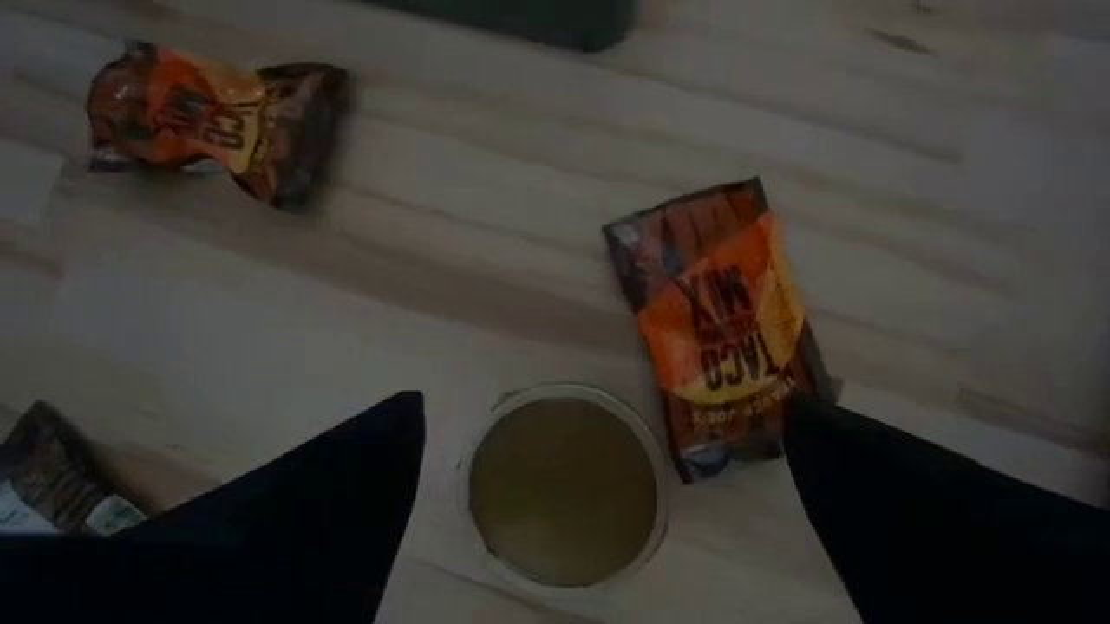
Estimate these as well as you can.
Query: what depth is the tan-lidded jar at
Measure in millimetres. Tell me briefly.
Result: The tan-lidded jar sits about 154 mm away.
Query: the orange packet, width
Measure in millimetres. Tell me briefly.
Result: 73 mm wide.
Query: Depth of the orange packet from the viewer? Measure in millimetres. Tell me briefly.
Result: 248 mm, roughly.
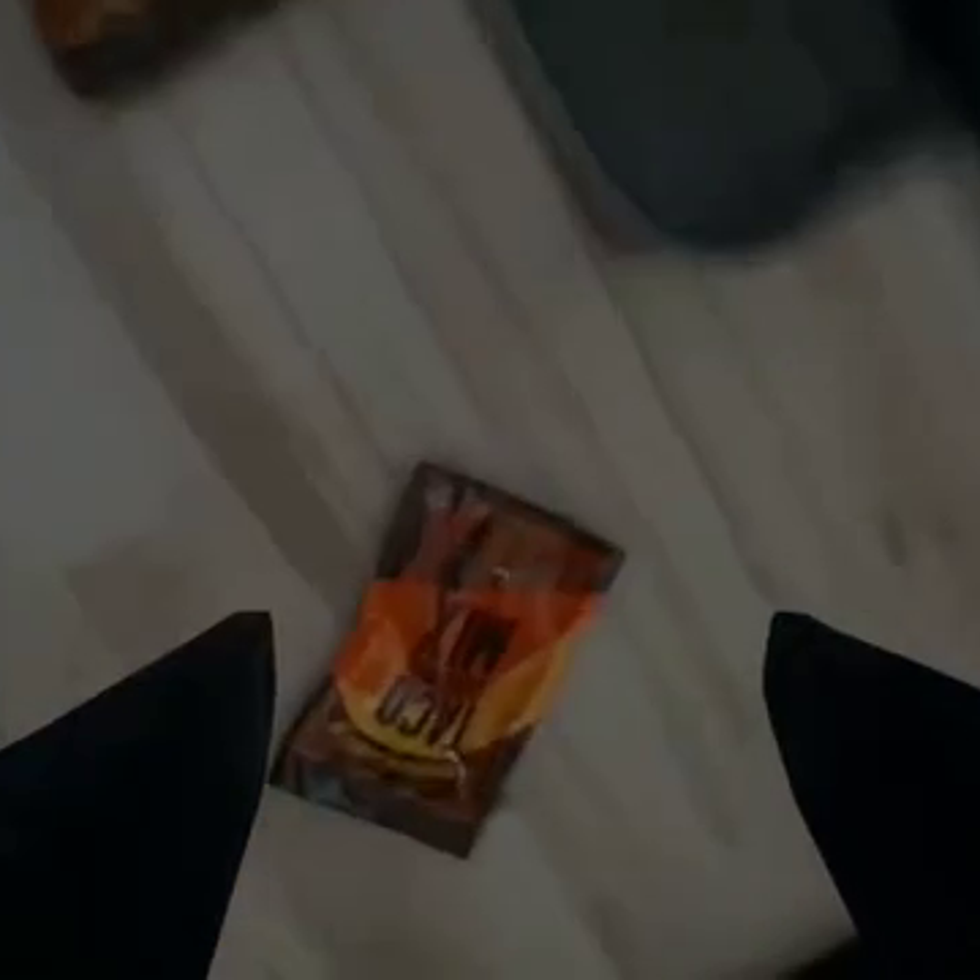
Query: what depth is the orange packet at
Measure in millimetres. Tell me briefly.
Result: The orange packet sits about 296 mm away.
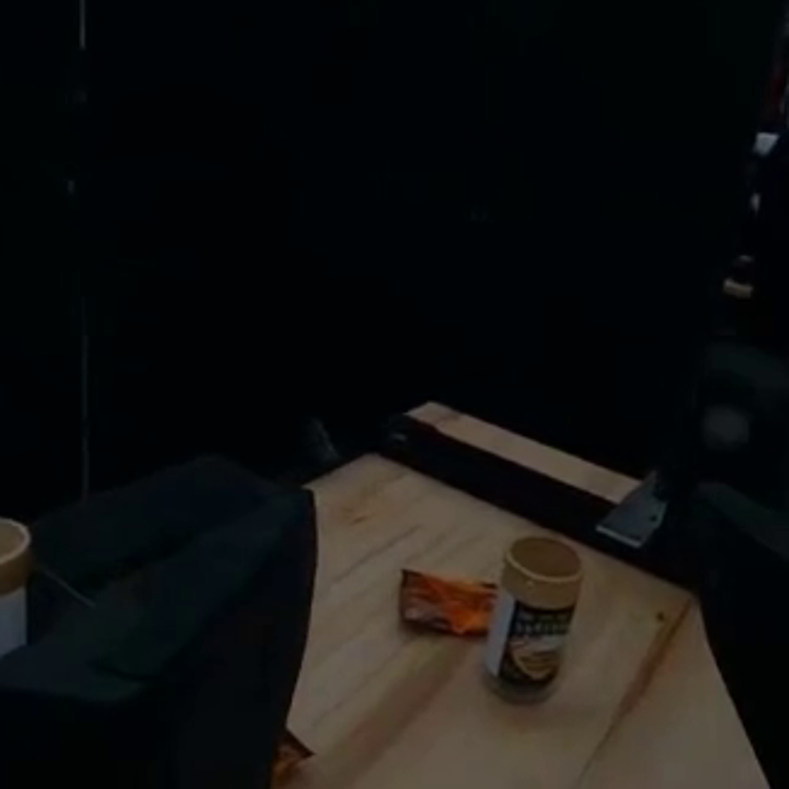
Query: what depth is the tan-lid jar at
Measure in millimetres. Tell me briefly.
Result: The tan-lid jar sits about 548 mm away.
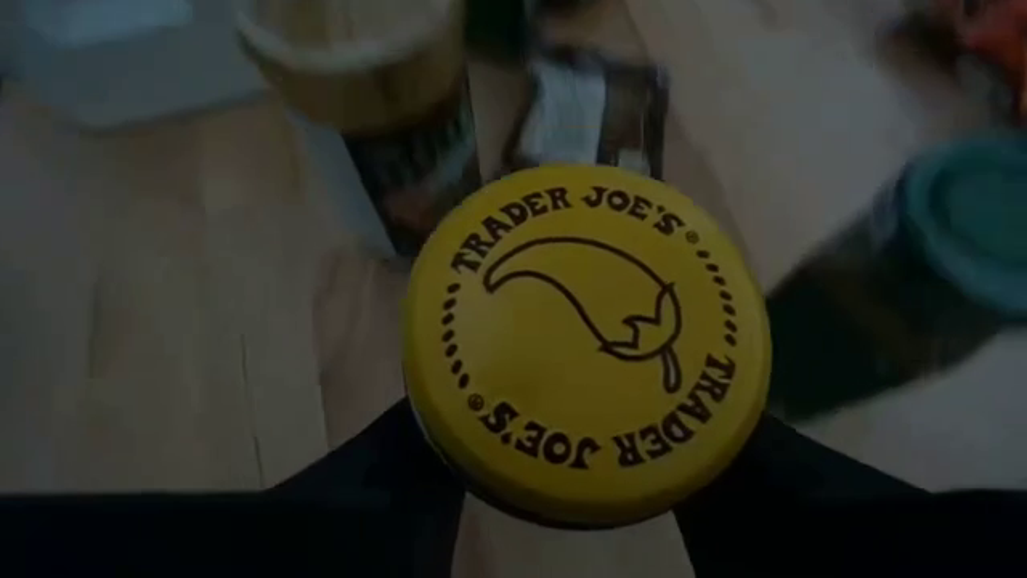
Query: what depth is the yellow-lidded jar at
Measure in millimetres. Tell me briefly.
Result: The yellow-lidded jar sits about 66 mm away.
